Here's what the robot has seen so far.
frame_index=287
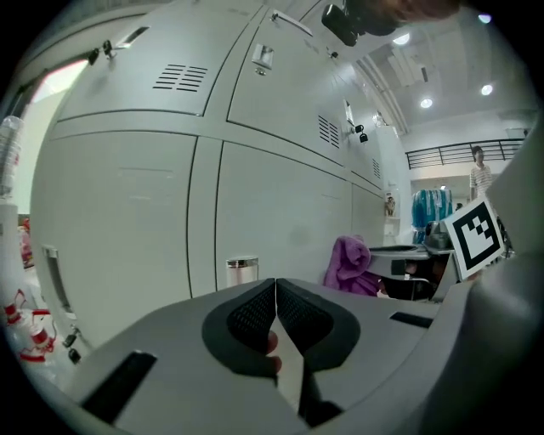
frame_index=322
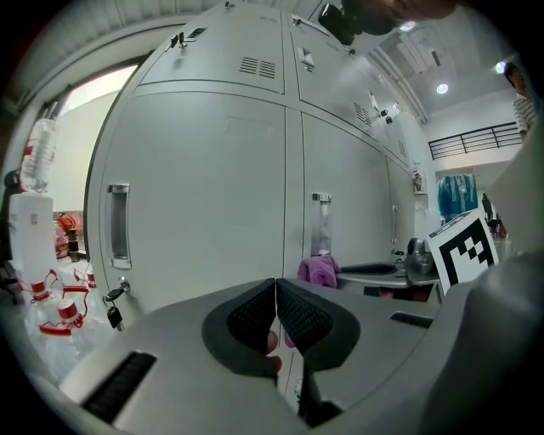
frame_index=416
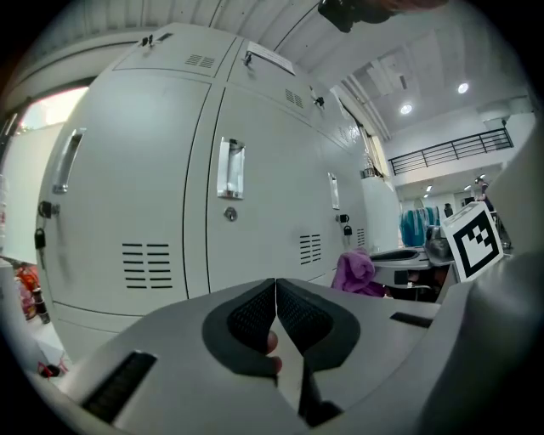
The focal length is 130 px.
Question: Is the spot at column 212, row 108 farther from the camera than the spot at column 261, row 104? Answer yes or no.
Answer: no

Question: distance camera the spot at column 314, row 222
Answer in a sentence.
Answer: The camera is separated from the spot at column 314, row 222 by 27.5cm.

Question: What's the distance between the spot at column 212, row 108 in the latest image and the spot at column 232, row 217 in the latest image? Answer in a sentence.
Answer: The spot at column 212, row 108 in the latest image and the spot at column 232, row 217 in the latest image sit about 19.5cm from each other.

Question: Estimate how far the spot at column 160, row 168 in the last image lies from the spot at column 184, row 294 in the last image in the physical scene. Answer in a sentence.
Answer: The spot at column 184, row 294 in the last image and the spot at column 160, row 168 in the last image are 16.7cm apart.

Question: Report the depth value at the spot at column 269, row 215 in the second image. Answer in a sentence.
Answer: Relative to the camera, the spot at column 269, row 215 in the second image sits at a depth of 16.0cm.

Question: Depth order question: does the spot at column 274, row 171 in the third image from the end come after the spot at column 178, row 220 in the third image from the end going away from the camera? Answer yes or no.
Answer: yes

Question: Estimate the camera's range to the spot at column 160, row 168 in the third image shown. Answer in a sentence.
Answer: The depth at the spot at column 160, row 168 in the third image shown is 13.0cm.

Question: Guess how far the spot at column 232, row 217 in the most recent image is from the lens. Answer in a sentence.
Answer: The z-distance from the camera to the spot at column 232, row 217 in the most recent image is 18.0cm.

